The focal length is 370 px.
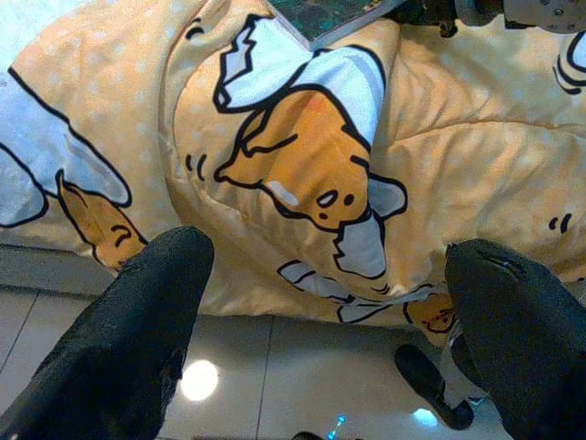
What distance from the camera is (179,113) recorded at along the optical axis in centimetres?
35.5

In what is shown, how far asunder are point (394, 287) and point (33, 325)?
0.841m

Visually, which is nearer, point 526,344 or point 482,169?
point 526,344

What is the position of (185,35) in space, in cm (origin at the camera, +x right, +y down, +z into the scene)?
(-10.4, -17.4, 35.2)

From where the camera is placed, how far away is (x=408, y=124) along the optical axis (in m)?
0.342

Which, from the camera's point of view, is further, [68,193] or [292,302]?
[292,302]

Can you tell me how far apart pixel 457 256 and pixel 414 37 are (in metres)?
0.336

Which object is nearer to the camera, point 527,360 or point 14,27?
point 527,360

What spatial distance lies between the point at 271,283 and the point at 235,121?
27.7 cm

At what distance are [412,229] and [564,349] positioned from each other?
323mm

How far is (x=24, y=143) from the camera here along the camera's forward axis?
0.383 metres

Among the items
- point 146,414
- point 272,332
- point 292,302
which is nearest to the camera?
point 146,414

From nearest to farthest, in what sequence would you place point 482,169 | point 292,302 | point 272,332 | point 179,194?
1. point 482,169
2. point 179,194
3. point 292,302
4. point 272,332

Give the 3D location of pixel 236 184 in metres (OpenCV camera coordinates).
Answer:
(-0.059, -0.035, 0.379)

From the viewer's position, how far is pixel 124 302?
0.064 metres

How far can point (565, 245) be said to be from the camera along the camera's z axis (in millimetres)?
387

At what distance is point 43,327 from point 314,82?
86.2cm

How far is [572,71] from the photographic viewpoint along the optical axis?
35.2cm

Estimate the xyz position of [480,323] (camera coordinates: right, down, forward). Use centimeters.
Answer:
(4.2, 2.3, 8.5)

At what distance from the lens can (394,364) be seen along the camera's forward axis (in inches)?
31.54

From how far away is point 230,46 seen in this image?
362 mm

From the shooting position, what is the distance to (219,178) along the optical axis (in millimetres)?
378

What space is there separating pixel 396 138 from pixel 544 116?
0.134 meters
